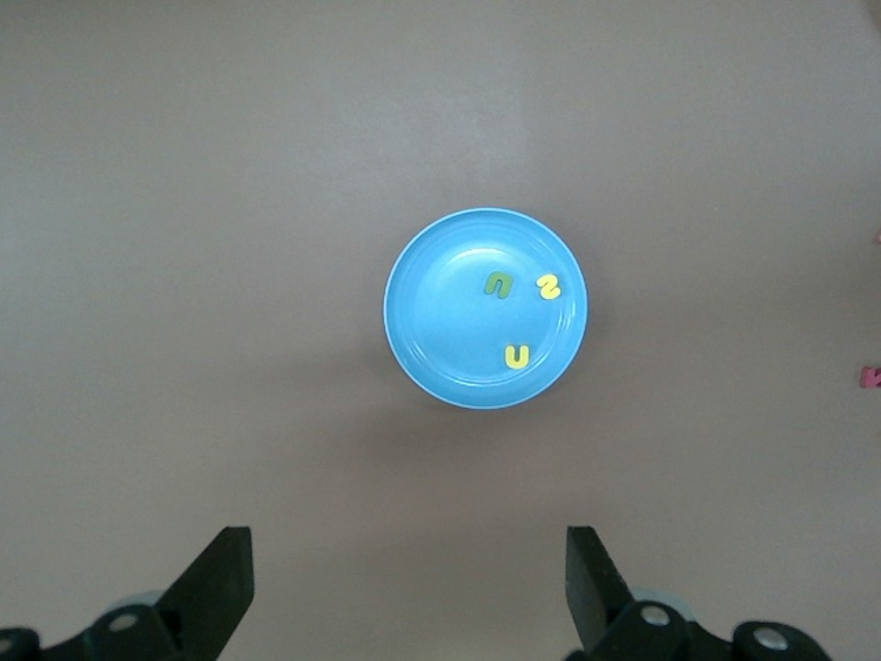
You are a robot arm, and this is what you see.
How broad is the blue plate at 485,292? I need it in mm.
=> Around 197 mm across.
